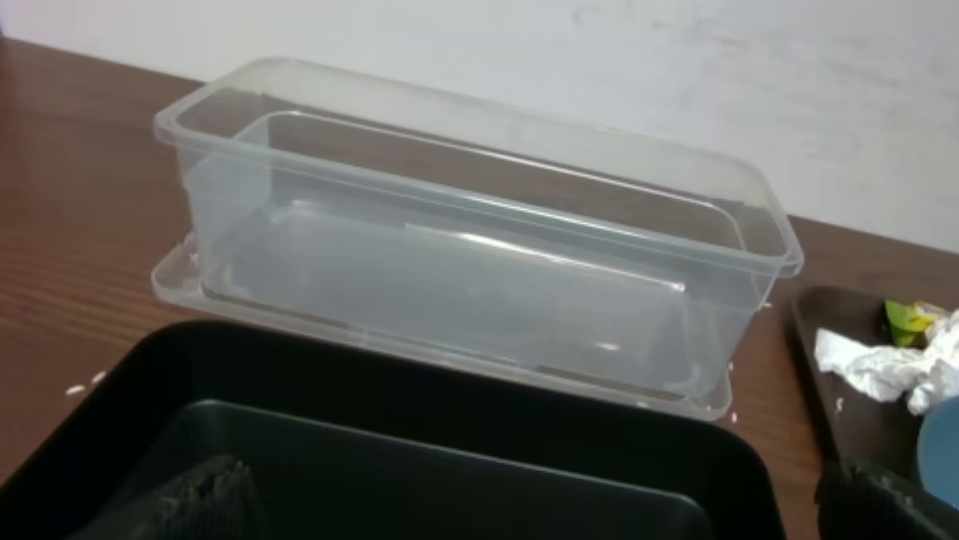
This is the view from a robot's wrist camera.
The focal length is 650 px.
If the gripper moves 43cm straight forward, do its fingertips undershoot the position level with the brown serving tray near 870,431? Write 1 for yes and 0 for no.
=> 0
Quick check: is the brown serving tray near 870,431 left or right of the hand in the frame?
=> right
